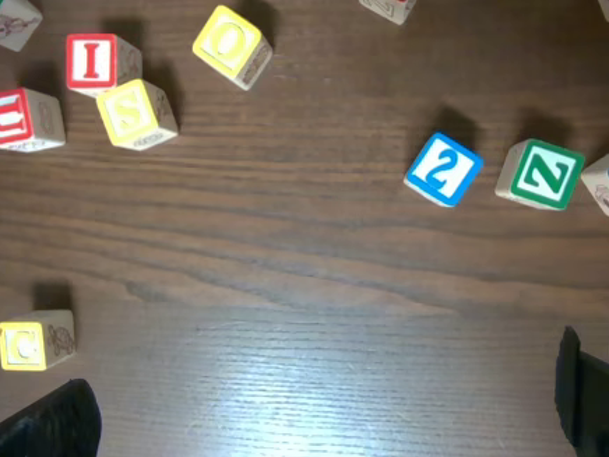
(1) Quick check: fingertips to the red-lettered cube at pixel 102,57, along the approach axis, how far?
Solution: Approximately 0.199 metres.
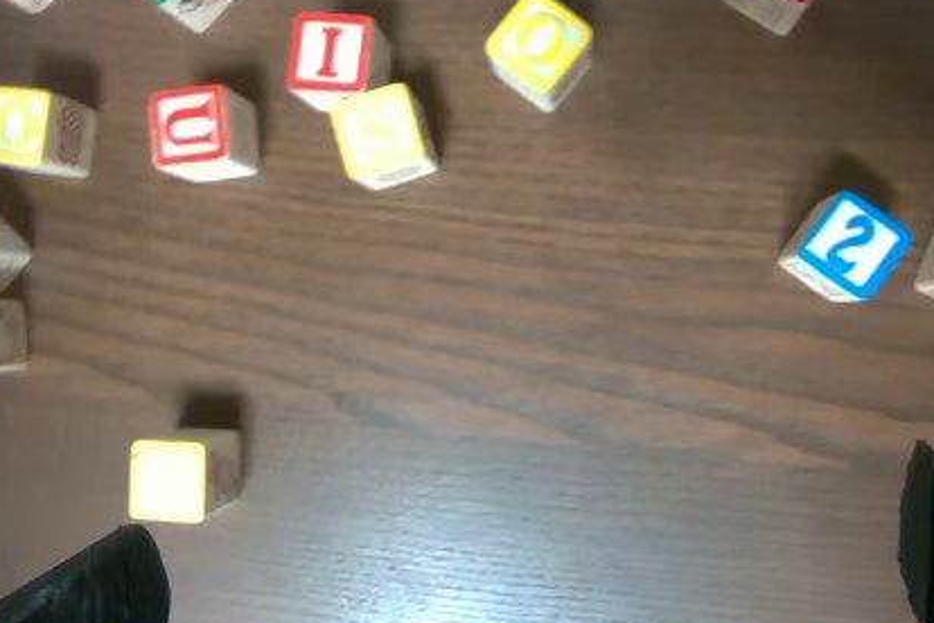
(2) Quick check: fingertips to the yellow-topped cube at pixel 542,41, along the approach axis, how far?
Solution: Approximately 0.212 metres.
